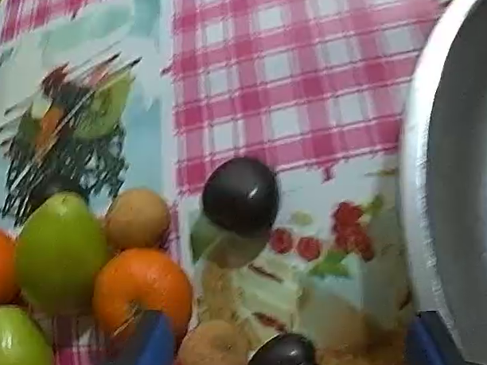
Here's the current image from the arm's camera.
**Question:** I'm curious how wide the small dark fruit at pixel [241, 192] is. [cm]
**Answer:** 2.7 centimeters

